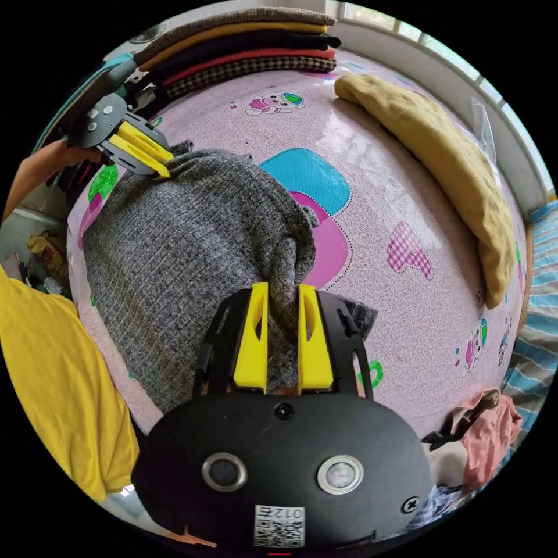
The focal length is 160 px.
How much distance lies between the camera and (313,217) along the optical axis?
8.25 inches

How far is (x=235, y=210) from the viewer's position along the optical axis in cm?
19.9

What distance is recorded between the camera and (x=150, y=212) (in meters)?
0.198

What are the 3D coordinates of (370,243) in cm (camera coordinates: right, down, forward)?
(13.9, -6.2, 22.2)

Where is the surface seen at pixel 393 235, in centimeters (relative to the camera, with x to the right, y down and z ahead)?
(18.6, -8.1, 22.3)

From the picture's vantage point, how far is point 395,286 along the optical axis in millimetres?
216

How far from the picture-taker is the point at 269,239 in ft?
0.624

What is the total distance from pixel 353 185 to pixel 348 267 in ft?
0.479

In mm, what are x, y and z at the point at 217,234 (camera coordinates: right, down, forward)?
(-80, -65, 198)

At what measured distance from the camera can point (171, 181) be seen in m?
0.210

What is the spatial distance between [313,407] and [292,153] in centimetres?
33.1

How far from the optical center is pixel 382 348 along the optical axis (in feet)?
0.670

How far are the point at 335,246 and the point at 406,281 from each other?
133 millimetres

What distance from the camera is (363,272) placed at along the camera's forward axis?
0.717ft

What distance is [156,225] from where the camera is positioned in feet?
0.645

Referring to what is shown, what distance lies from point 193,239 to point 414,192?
403 mm

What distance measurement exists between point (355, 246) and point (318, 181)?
0.120 m

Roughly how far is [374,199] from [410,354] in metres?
0.264
